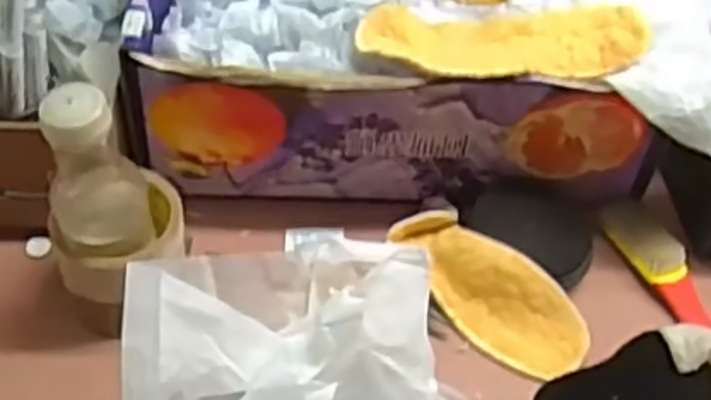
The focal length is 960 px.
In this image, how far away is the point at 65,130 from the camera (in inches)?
22.00

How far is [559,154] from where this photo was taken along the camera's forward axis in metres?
0.721

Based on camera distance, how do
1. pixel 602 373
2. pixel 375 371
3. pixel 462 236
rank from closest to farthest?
pixel 375 371 → pixel 602 373 → pixel 462 236

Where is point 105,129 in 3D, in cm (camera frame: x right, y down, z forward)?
(-14.8, -4.2, 56.3)

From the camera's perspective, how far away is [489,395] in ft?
2.146

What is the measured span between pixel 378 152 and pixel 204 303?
0.237 meters

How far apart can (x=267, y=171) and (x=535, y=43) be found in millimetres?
221

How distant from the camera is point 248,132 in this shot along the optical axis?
69.8cm

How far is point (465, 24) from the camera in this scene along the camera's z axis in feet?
2.286

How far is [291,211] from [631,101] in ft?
0.894

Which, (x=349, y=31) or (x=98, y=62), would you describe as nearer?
(x=349, y=31)

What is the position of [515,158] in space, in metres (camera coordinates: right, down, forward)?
(0.121, -0.032, 0.724)

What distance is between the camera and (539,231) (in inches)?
27.95

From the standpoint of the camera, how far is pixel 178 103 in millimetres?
671

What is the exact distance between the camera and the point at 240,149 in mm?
716

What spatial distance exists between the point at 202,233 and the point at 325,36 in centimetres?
18.3

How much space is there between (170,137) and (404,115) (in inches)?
6.79

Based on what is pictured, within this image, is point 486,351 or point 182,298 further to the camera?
point 486,351

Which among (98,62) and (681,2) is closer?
(681,2)

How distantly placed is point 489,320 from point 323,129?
7.18 inches

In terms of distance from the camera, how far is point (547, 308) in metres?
0.679

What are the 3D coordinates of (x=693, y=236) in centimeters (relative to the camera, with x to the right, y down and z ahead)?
(26.6, 2.9, 75.8)

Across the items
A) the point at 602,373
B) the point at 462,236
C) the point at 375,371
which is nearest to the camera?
the point at 375,371
